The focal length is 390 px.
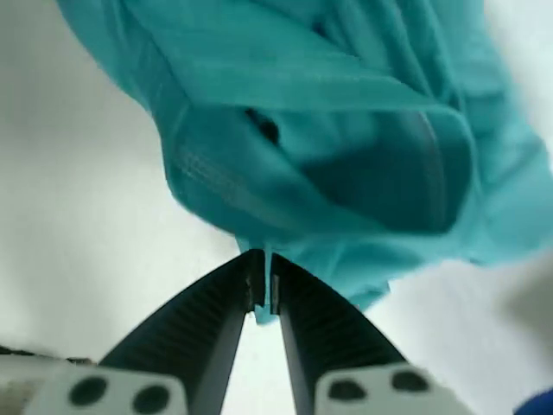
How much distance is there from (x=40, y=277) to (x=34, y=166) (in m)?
0.063

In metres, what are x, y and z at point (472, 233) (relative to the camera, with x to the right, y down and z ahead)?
(0.071, 0.010, 0.149)

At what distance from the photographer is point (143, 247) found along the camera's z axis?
0.604ft

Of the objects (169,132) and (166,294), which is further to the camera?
(166,294)

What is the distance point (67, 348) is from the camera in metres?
0.223

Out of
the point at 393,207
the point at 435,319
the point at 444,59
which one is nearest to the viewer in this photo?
the point at 444,59

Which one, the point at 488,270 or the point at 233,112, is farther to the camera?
the point at 488,270

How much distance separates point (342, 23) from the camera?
12.5 centimetres

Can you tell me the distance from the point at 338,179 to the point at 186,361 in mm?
87

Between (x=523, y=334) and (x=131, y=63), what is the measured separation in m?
0.207

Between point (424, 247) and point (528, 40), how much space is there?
0.259 feet

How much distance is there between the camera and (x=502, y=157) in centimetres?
13.9

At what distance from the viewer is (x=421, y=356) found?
0.664 ft

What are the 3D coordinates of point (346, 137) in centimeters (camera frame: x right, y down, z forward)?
(2.2, -2.5, 14.1)

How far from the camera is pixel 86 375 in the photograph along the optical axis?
0.244ft

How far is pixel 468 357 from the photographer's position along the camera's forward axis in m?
0.199

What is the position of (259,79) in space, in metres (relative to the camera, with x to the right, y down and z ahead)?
(-0.008, -0.043, 0.130)

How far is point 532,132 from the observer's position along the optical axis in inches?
5.48

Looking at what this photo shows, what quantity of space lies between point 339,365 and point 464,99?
0.099m

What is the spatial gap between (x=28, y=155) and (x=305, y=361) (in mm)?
150

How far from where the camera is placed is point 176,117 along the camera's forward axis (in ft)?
0.442

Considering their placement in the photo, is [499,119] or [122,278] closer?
[499,119]

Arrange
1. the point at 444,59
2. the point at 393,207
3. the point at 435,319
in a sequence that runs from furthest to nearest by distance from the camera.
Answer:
the point at 435,319 > the point at 393,207 > the point at 444,59
